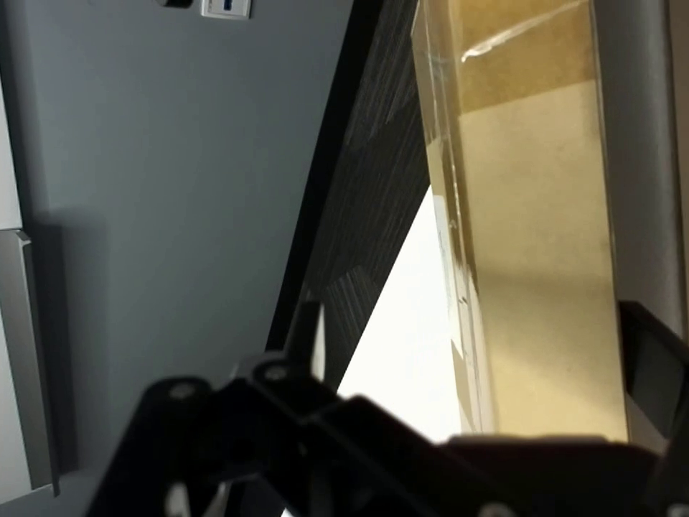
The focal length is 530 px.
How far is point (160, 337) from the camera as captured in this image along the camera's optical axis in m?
1.877

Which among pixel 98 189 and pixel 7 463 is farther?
pixel 7 463

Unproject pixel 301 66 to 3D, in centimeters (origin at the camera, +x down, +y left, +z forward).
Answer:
(-53.0, 11.9, 146.1)

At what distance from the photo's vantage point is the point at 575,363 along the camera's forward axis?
152mm

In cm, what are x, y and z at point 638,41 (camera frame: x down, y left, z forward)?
(-7.0, -9.5, 16.8)

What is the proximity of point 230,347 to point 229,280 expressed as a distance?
1.215 feet

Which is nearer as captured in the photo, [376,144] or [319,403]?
[319,403]

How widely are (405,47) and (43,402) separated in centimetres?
153.9

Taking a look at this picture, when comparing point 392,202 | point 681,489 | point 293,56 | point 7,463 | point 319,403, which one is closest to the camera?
point 681,489

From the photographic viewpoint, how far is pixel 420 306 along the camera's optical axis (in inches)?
14.60

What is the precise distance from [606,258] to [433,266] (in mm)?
211

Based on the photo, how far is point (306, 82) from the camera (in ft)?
4.918

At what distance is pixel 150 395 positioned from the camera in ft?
0.356

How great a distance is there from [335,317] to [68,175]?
0.999 m

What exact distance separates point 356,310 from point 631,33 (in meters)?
1.705

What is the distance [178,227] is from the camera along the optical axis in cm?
161.7

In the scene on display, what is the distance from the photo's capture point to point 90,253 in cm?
152.1

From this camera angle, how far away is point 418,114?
4.701ft

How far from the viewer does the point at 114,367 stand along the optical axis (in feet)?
6.092

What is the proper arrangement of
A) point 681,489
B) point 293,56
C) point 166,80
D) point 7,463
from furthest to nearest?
point 7,463 > point 293,56 > point 166,80 > point 681,489

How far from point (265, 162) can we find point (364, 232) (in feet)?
1.263

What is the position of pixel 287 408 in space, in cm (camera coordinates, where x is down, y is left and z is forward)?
(2.9, 1.1, 10.4)
